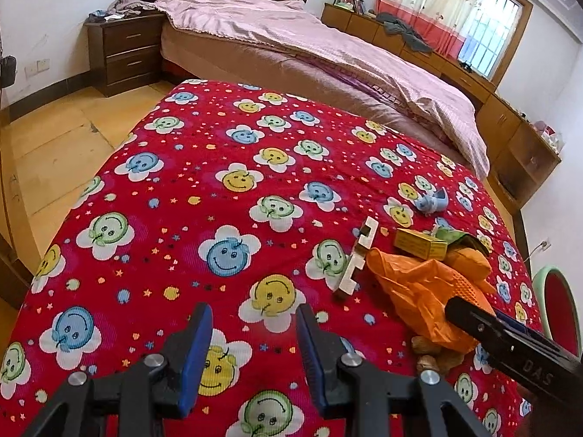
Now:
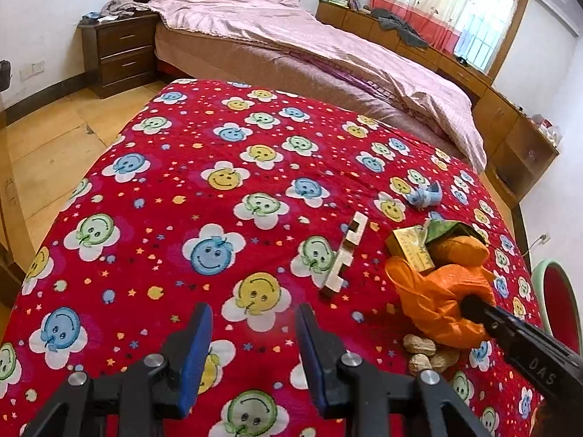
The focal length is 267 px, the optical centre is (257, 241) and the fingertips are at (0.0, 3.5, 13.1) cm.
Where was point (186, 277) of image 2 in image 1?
[202, 278]
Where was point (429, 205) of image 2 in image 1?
[436, 211]
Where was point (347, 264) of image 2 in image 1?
[360, 267]
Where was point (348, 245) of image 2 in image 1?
[360, 249]
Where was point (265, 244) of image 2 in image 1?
[280, 246]
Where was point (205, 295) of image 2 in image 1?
[221, 296]
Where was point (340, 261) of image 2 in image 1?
[353, 265]
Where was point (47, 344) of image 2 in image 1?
[58, 344]
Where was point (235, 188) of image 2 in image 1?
[250, 191]
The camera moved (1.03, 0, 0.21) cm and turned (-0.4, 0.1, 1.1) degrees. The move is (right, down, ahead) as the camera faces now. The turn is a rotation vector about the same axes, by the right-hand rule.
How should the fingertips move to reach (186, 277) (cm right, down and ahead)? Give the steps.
Match in image 1: (202, 278)
Lens distortion: too large to triangulate
Depth ≈ 16.1 cm
Right of the camera = (x - centre x) · depth / focal length = (186 - 257) · 16.1 / 267 = -4.3 cm
Down from the camera = (y - centre y) · depth / focal length = (277 - 241) · 16.1 / 267 = 2.2 cm
From the fingertips = (right, down, depth) - fingertips = (-4.3, 2.2, 16.1) - (0.0, 3.5, 13.1) = (-4.3, -1.3, 3.0) cm
Would closing now pinch that exact spot? no
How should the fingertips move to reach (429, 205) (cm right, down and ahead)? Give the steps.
Match in image 1: (436, 211)
Lens distortion: too large to triangulate
Depth ≈ 25.1 cm
Right of the camera ≈ 19.2 cm
Down from the camera ≈ -4.0 cm
From the fingertips = (right, down, depth) - fingertips = (19.2, -4.0, 25.1) - (0.0, 3.5, 13.1) = (19.2, -7.5, 12.0) cm
Would closing now pinch that exact spot? no
